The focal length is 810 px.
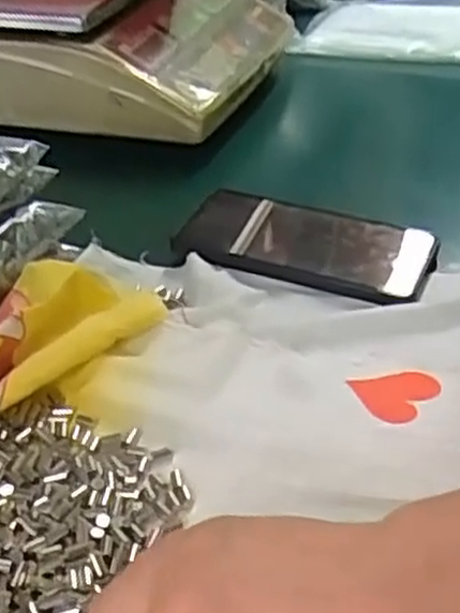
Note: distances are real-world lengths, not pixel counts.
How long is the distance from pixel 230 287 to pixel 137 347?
0.080 meters

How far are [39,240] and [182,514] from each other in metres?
0.207

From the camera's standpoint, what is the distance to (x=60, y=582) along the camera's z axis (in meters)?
0.322

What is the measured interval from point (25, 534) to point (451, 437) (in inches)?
8.19

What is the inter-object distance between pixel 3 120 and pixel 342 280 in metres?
0.374

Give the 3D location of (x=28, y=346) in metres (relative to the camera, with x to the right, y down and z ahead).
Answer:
(-0.108, 0.022, 0.431)

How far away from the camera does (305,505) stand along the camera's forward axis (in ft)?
1.184

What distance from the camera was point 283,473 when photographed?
0.371m

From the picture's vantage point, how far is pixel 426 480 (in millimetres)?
371

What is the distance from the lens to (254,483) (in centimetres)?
36.8

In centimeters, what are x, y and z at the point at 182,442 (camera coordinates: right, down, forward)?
(-2.4, 6.8, 39.9)

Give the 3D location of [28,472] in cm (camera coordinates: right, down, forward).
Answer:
(-9.5, 7.8, 37.3)

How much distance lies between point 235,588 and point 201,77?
1.765ft

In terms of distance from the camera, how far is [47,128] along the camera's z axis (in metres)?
0.709

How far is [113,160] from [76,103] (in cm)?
5.5

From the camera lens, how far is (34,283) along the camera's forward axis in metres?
0.459

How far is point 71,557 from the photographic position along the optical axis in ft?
1.092

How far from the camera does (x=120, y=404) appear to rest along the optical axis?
0.419 m
